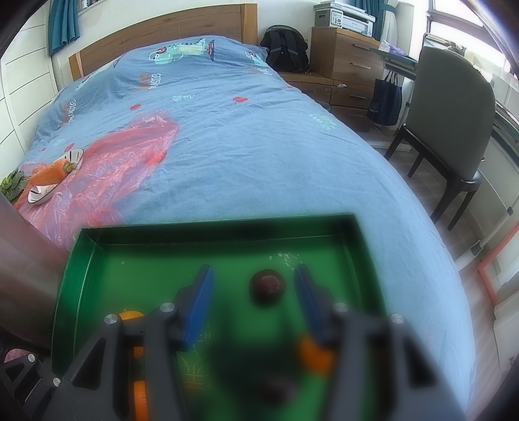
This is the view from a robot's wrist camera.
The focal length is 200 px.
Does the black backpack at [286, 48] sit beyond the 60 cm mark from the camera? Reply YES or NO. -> YES.
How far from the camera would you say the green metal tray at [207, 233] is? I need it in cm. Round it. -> 18
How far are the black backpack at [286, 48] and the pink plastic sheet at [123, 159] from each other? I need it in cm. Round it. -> 138
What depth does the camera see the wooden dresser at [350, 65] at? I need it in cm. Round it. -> 98
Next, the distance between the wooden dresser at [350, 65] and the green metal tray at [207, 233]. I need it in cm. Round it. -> 154
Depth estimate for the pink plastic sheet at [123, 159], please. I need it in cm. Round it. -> 29
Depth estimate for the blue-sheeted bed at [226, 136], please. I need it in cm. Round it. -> 32
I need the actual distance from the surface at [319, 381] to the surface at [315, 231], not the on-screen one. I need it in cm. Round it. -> 14
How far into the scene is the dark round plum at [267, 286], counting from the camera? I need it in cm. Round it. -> 14
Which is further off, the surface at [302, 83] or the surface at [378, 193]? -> surface at [302, 83]
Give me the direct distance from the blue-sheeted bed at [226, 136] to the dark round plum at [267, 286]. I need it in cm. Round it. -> 27
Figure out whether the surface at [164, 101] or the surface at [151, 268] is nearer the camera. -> surface at [151, 268]
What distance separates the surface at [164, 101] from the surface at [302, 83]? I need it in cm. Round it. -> 101
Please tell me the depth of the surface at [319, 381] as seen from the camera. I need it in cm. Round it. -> 11
